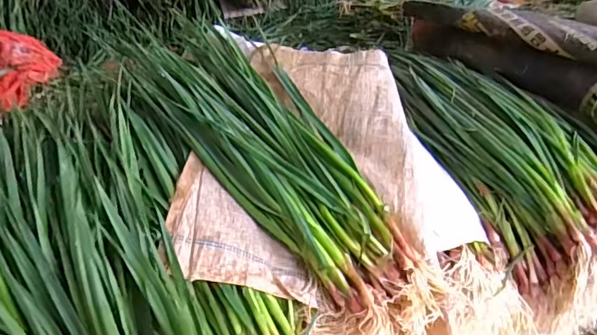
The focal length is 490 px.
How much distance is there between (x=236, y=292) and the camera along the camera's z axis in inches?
21.22

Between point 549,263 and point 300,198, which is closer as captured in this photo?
point 300,198

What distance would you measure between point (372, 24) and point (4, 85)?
1.244m

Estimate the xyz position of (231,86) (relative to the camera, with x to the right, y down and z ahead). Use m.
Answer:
(-0.103, -0.124, 0.763)

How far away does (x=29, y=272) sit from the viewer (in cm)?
50.8

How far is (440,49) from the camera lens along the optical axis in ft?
3.611

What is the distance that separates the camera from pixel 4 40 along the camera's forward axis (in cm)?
157.3

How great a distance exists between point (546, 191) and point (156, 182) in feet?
1.815

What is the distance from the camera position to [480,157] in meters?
0.779

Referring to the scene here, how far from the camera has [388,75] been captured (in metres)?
0.835

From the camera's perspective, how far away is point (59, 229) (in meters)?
0.552

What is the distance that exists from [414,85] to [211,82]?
14.65 inches

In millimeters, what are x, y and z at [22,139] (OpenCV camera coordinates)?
(-371, -38, 678)

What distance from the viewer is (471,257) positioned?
65.2 centimetres

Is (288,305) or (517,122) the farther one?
(517,122)

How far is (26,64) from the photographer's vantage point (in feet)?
5.165

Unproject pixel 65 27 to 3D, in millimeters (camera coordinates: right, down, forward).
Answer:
(-814, -488, 1768)

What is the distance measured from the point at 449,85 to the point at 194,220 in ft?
1.749

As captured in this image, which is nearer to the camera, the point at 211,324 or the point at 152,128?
the point at 211,324

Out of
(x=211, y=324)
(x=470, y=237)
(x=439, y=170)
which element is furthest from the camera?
(x=439, y=170)

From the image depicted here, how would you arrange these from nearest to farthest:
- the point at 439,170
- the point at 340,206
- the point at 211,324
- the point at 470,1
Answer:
the point at 211,324 < the point at 340,206 < the point at 439,170 < the point at 470,1

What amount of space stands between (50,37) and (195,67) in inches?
48.49

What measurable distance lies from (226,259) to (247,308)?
0.060m
